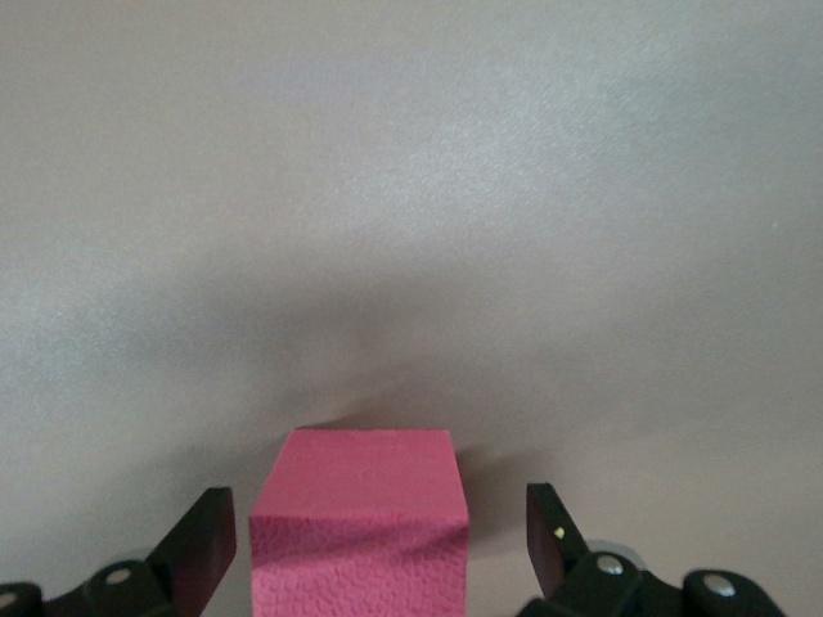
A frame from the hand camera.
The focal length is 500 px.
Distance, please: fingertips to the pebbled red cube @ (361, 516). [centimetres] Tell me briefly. Measured from the fingertips, the pebbled red cube @ (361, 516) is 3.4 cm away.
